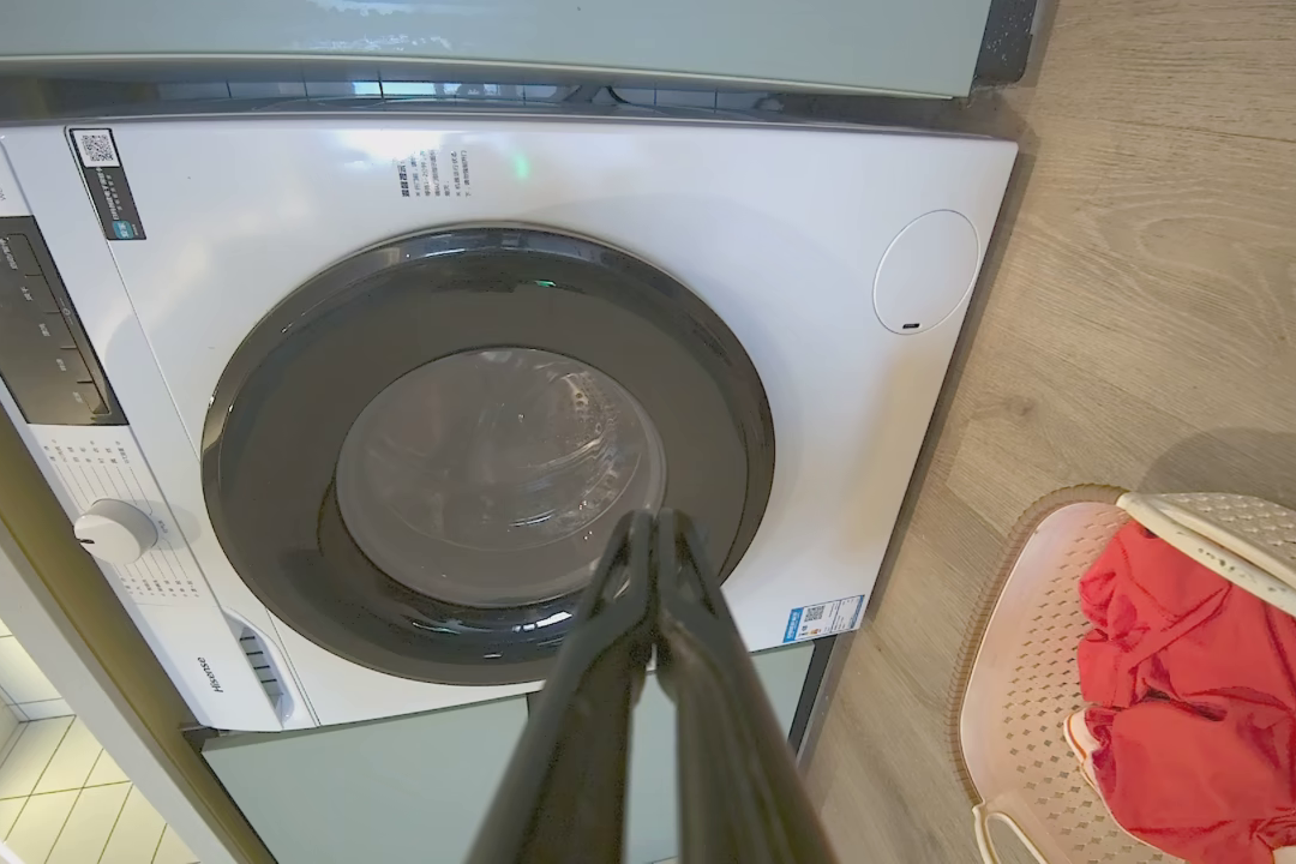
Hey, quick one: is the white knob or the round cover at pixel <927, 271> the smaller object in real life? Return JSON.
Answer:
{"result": "white knob"}
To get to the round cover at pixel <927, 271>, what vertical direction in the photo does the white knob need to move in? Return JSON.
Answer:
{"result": "up"}
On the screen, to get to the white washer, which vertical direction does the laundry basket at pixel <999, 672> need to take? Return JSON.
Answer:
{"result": "up"}
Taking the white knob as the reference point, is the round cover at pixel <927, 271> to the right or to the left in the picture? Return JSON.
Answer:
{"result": "right"}
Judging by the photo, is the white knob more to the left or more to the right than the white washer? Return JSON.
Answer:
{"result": "left"}
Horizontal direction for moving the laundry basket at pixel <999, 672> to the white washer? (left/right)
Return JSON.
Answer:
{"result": "left"}
